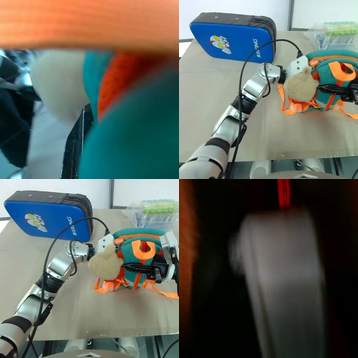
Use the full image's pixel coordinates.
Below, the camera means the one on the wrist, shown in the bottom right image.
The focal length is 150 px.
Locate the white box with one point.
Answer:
(279, 287)

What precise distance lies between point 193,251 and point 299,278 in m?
0.04

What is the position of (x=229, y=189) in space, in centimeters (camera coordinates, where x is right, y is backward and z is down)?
(-1.8, -6.7, -3.5)

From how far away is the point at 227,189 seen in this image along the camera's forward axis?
66 millimetres

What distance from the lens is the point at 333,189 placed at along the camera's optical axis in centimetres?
6.9

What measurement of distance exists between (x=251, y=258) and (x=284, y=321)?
1.15 inches

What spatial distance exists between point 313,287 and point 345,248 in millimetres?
27

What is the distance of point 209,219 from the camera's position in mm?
54

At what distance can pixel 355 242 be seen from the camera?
0.06 metres

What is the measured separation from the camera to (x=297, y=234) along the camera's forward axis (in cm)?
6.2

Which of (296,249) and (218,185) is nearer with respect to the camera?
(296,249)

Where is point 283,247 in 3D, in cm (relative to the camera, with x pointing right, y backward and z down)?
(0.6, -6.2, -0.9)

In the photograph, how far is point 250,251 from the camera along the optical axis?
2.49 inches

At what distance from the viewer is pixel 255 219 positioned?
0.07m

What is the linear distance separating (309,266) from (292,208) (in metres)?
0.03

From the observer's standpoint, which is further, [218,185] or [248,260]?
[218,185]

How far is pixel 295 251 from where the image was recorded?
2.39 inches

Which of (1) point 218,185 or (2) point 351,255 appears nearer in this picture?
(2) point 351,255
